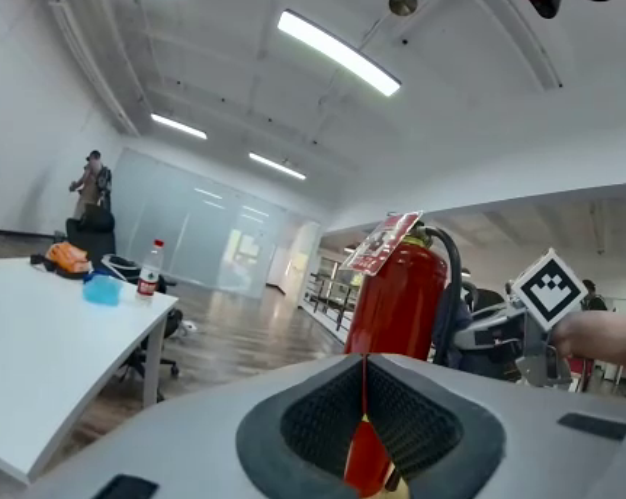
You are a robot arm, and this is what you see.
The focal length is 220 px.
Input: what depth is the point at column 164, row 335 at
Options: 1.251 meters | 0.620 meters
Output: 1.251 meters
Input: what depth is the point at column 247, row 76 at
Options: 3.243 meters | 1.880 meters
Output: 3.243 meters
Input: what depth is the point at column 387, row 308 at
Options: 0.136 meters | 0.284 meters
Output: 0.284 meters
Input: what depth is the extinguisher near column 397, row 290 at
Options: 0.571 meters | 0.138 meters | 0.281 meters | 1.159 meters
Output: 0.281 meters
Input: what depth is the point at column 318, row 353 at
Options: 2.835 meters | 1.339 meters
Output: 2.835 meters
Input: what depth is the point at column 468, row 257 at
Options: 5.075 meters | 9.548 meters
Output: 5.075 meters
